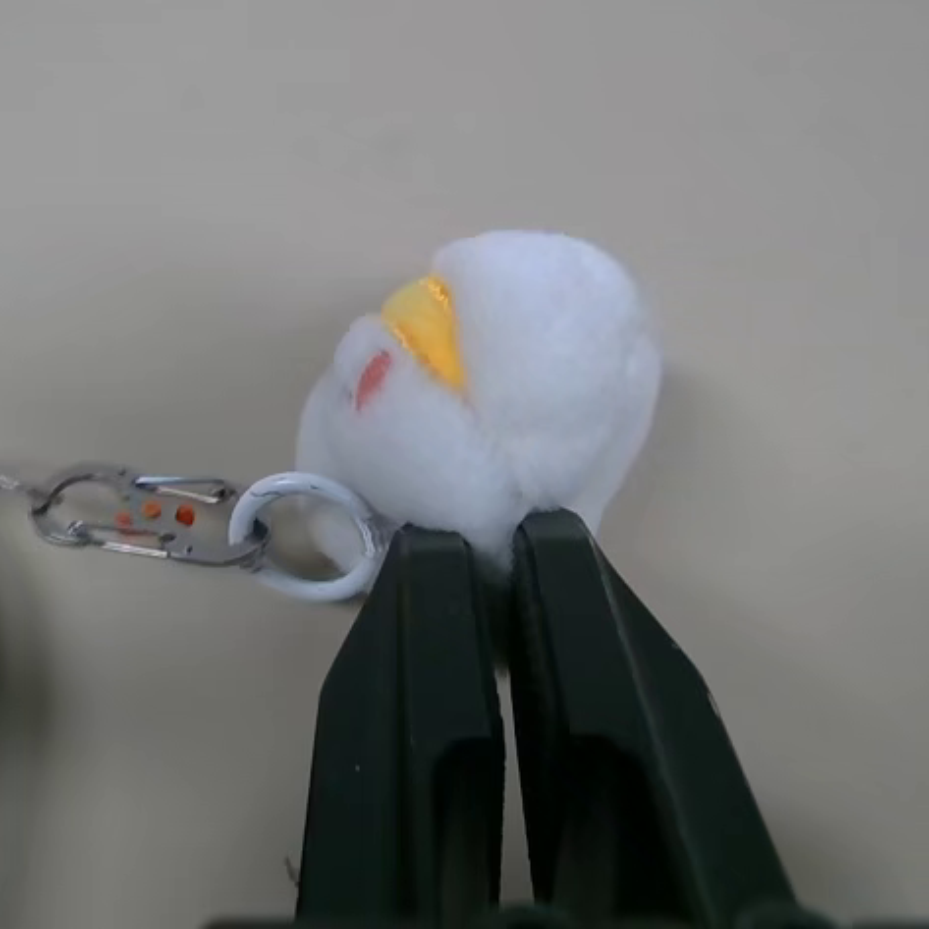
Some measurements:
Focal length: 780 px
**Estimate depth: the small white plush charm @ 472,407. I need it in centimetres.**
9.0

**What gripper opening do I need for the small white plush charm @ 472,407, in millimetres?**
39

